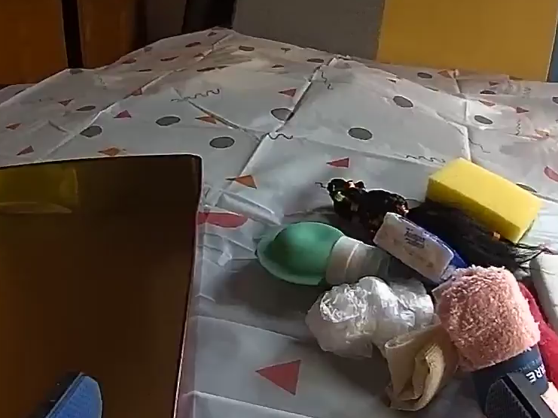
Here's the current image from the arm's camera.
<question>Distance of the plastic bag at pixel column 352, row 316 relative to the yellow sponge at pixel column 461, row 184 (m)? A rough figure will do. Answer in JSON.</question>
<answer>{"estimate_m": 0.22}</answer>
<question>From this photo, how wide is the plastic bag at pixel column 352, row 316 (m)? A rough figure will do. Answer in JSON.</question>
<answer>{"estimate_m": 0.04}</answer>
